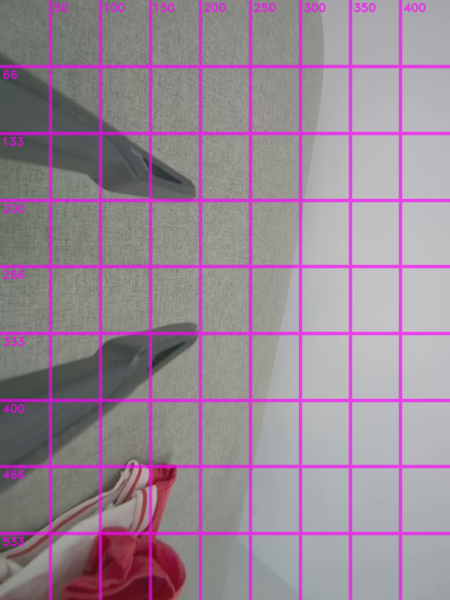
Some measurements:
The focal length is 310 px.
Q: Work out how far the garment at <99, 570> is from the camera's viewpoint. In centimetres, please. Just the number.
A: 20.6
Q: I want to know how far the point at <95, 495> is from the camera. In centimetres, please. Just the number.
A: 23.2
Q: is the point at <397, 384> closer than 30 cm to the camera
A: no
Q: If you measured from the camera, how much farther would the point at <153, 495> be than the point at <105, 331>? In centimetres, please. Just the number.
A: 4.6
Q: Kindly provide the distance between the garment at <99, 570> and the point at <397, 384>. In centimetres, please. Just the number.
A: 45.4
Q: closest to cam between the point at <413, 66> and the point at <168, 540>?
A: point at <168, 540>
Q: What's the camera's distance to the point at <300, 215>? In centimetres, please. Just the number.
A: 38.3
